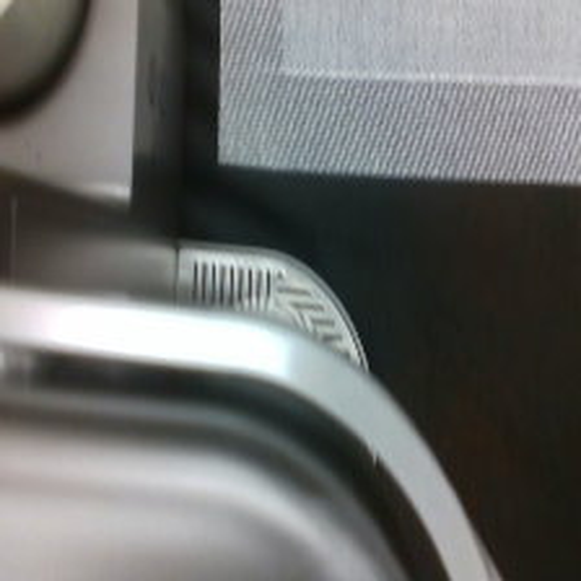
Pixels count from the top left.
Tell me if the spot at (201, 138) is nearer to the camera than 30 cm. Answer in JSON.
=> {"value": false}
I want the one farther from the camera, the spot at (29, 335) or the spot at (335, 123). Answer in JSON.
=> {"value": "spot at (335, 123)"}
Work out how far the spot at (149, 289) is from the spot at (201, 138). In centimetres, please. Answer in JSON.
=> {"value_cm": 10.9}
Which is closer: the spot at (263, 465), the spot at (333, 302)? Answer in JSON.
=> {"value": "spot at (263, 465)"}
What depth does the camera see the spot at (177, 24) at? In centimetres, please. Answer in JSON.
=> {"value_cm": 38.6}
